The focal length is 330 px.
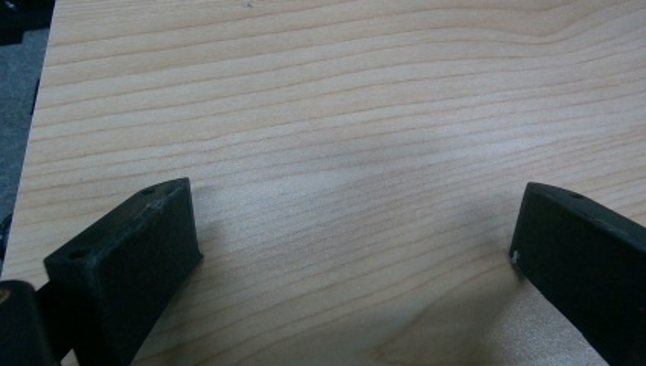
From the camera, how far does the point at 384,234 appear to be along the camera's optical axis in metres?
0.10

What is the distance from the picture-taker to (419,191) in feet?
0.35

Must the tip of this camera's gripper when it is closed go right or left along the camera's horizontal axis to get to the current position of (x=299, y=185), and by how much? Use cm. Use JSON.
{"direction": "left", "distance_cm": 1.7}

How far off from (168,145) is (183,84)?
0.03 meters

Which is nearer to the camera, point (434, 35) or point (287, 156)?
point (287, 156)

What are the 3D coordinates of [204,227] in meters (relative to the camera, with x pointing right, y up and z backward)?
(-0.036, -0.014, -0.101)

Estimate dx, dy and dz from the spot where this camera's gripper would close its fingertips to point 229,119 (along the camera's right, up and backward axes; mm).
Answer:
(-43, 30, -4)

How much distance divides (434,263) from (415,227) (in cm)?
1.2

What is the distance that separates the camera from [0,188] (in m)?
0.68

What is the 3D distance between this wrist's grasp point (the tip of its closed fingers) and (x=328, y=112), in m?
0.03

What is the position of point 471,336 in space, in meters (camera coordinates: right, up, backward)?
(0.040, -0.041, -0.088)

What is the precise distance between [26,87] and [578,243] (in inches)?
41.57

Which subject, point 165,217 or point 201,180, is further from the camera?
point 201,180

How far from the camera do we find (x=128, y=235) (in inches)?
2.40

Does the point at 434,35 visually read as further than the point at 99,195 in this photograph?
Yes

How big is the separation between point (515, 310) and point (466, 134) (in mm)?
58

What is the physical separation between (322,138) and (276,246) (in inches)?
1.58

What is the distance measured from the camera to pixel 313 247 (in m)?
0.10

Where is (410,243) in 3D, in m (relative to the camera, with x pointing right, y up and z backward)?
(0.026, -0.018, -0.099)

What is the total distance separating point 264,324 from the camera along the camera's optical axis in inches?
3.53

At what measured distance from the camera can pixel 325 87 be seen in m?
0.12

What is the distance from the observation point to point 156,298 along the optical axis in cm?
6.9

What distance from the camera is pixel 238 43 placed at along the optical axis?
0.13 m

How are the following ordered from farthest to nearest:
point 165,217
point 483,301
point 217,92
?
point 217,92, point 483,301, point 165,217

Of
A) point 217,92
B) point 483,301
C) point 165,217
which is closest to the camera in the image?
point 165,217

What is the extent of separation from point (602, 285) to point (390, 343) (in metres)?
0.05

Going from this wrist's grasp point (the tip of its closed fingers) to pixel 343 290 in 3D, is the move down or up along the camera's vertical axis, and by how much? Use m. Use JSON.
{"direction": "down", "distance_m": 0.023}
